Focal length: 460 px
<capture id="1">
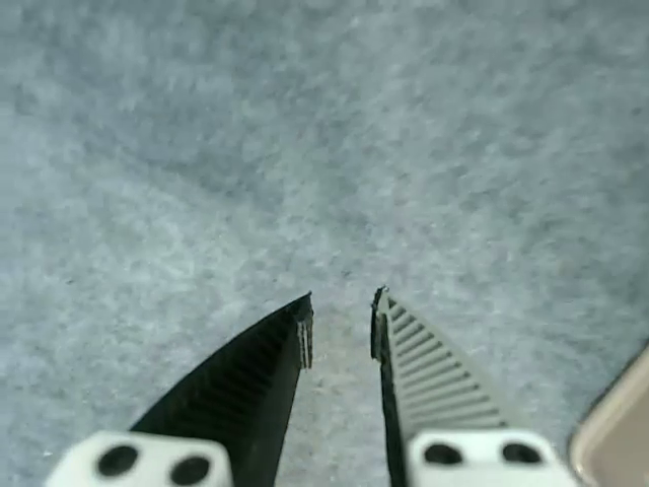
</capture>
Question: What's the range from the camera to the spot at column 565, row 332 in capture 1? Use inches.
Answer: The spot at column 565, row 332 in capture 1 sits 5.6 in from the camera.

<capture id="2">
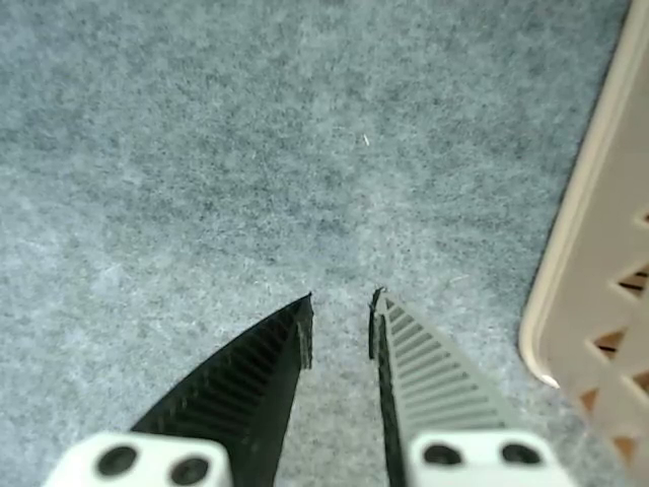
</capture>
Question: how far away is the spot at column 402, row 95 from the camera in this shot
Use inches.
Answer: From where the picture was taken, the spot at column 402, row 95 is about 4.7 in away.

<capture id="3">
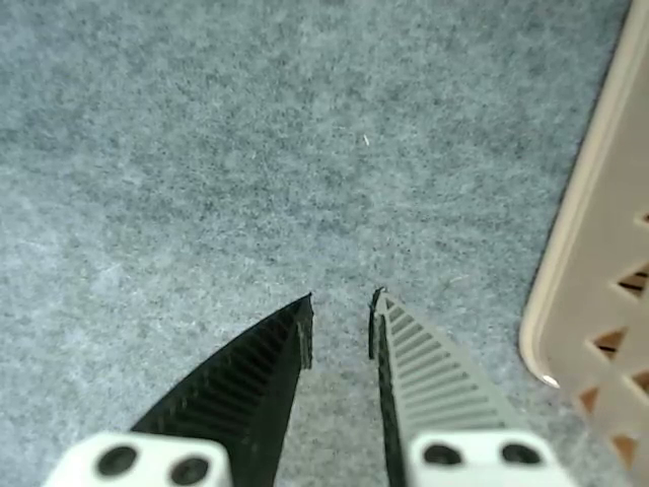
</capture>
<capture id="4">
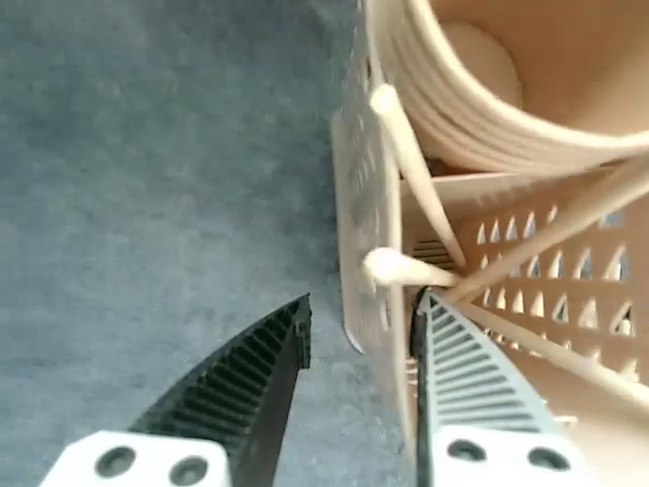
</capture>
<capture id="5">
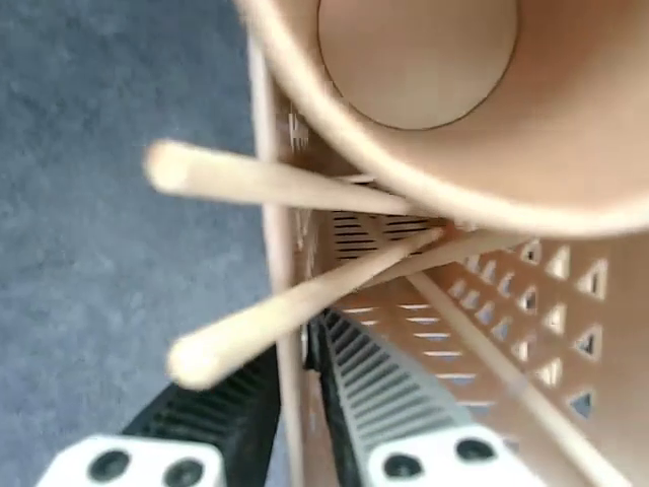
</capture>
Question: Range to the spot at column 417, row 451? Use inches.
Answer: The picture puts the spot at column 417, row 451 at a depth of 2.9 in.

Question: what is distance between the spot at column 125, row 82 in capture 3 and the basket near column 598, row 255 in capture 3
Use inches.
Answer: The basket near column 598, row 255 in capture 3 lies at a distance from the spot at column 125, row 82 in capture 3 of about 5.0 in.

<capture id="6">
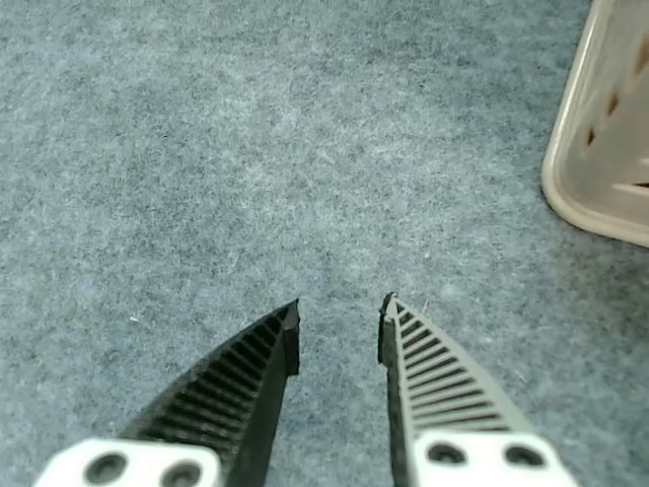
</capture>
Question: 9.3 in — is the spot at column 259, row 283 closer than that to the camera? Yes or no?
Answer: Yes.

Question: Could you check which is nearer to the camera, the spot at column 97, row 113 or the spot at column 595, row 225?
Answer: Of the spot at column 97, row 113 and the spot at column 595, row 225, the one in front from the camera's view is the spot at column 595, row 225.

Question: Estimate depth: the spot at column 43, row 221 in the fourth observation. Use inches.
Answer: The spot at column 43, row 221 in the fourth observation appears at a camera distance of 9.7 in.

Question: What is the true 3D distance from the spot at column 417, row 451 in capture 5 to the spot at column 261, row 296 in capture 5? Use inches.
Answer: Measured in 3D, the distance from the spot at column 417, row 451 in capture 5 to the spot at column 261, row 296 in capture 5 is 6.7 in.

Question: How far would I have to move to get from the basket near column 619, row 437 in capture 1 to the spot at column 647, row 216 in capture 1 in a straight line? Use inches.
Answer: The straight-line distance between the basket near column 619, row 437 in capture 1 and the spot at column 647, row 216 in capture 1 is 2.7 in.

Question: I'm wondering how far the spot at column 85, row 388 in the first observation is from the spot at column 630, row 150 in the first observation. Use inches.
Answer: The actual distance between the spot at column 630, row 150 in the first observation and the spot at column 85, row 388 in the first observation is close to 7.1 in.

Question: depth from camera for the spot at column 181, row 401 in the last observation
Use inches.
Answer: The spot at column 181, row 401 in the last observation sits 3.4 in from the camera.

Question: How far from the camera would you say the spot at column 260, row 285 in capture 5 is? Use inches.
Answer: The estimated depth of the spot at column 260, row 285 in capture 5 from the camera is 9.3 in.

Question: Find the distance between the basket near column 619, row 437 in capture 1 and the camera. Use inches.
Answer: The estimated depth of the basket near column 619, row 437 in capture 1 from the camera is 5.6 in.

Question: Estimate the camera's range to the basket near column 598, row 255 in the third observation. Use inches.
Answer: The range from the camera to the basket near column 598, row 255 in the third observation is 4.3 in.

